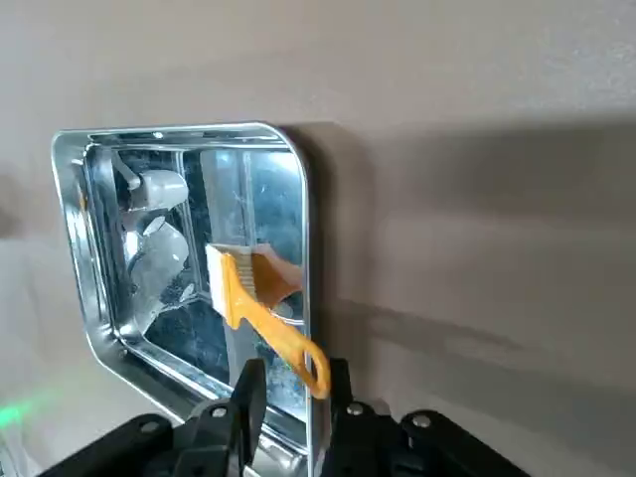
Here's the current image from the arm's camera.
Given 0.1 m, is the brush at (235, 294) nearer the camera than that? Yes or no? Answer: No.
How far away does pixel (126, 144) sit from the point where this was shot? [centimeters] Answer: About 27.7 cm from the camera.
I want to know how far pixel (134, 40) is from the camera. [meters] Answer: About 0.252 m.
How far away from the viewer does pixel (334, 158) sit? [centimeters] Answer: Approximately 17.7 cm.
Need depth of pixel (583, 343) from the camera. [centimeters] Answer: It's about 13.1 cm away.
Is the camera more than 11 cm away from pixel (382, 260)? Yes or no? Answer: Yes.
